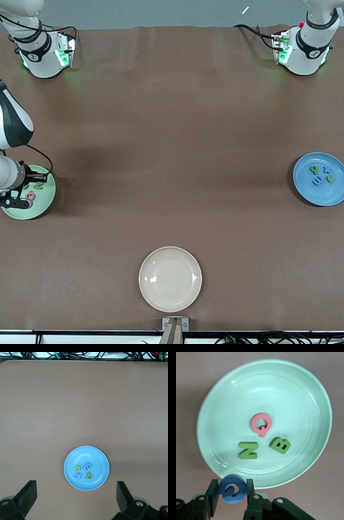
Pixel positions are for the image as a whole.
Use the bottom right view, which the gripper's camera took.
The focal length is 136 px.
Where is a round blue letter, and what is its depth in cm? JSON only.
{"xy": [232, 489], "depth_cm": 15.0}
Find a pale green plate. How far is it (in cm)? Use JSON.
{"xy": [219, 404], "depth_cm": 19.2}
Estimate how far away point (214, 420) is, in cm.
20.0
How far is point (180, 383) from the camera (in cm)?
18.5
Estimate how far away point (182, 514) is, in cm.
10.4
